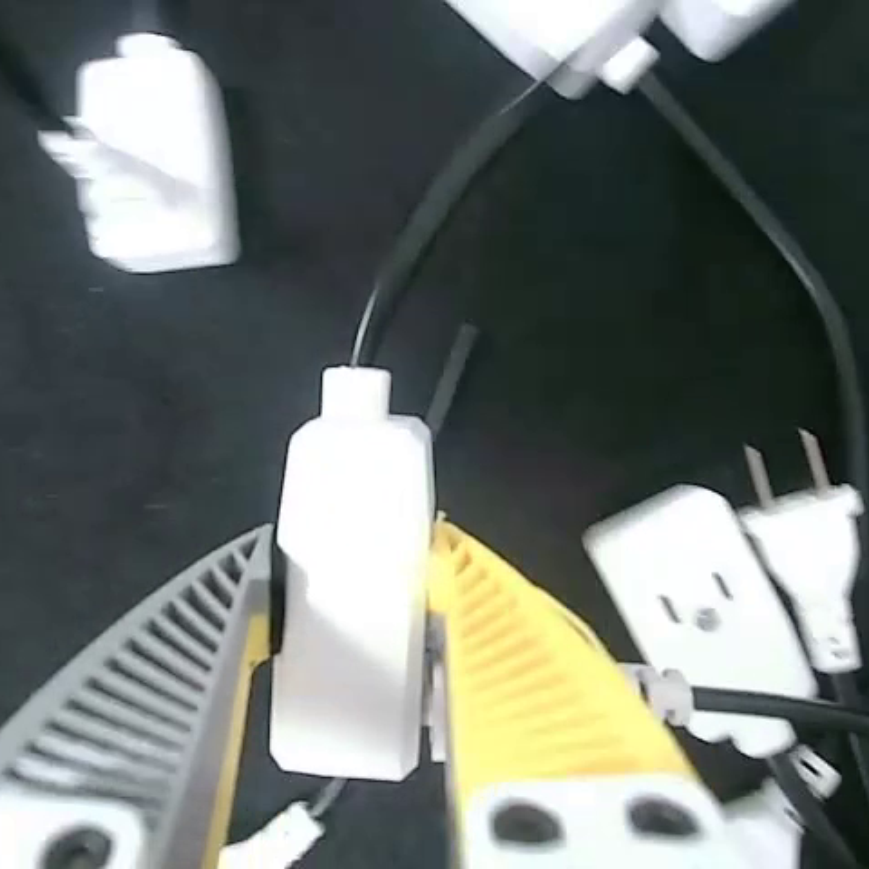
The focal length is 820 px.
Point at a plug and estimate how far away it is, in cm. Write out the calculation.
Pixel: (804, 533)
Opposite edges: (771, 573), (857, 531)
Size in the image = sqrt((857 - 771)^2 + (573 - 531)^2) = 96 px
Physical size: about 2.1 cm
Depth = focal length * physical size / size in the image = 820 * 2.1 / 96 = 17.9 cm
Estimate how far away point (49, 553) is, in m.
0.218
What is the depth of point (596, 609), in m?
0.198
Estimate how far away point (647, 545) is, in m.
0.181
